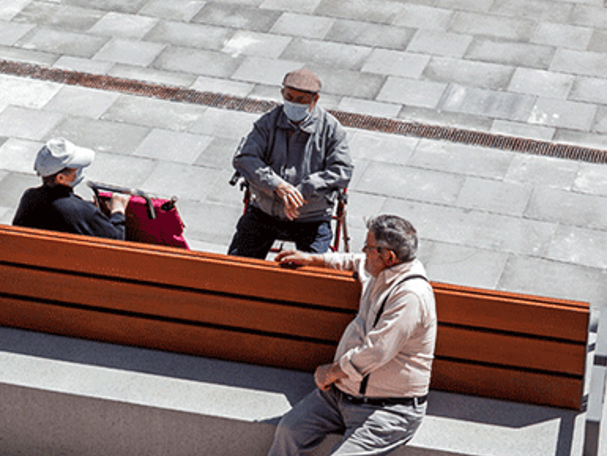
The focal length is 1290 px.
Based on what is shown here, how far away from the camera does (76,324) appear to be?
6447mm

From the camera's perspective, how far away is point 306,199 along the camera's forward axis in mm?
7025

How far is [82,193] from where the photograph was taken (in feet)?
30.0

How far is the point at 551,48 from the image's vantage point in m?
11.5

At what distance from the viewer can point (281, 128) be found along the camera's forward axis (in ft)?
23.1

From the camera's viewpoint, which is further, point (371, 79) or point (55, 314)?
point (371, 79)

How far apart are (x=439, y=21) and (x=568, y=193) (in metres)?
3.23

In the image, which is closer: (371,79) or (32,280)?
(32,280)

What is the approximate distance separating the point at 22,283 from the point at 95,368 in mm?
566

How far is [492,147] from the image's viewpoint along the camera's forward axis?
32.6ft

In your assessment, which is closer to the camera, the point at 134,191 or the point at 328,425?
the point at 328,425

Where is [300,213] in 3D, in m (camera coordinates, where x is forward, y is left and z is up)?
(7.14, 0.02, 0.08)

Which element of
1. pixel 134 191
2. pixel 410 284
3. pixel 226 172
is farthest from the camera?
pixel 226 172

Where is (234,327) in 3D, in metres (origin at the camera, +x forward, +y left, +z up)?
(6.25, 0.34, -0.48)

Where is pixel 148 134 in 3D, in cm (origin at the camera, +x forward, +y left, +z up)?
(995, 119, 72)

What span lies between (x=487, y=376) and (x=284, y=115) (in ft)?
6.17

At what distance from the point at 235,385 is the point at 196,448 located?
0.36 meters

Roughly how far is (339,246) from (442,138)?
7.74ft

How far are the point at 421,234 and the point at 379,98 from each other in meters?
2.16

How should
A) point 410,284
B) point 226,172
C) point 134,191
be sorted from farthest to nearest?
point 226,172 → point 134,191 → point 410,284

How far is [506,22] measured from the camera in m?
12.0

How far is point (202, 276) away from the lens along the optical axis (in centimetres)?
618

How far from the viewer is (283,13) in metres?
12.1
